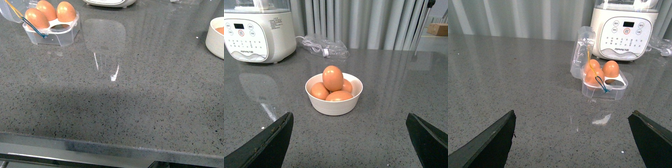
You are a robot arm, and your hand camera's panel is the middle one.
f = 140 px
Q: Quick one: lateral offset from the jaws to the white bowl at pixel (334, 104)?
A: Maybe 1.2 centimeters to the left.
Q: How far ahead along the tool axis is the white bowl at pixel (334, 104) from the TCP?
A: 12.4 centimeters more.
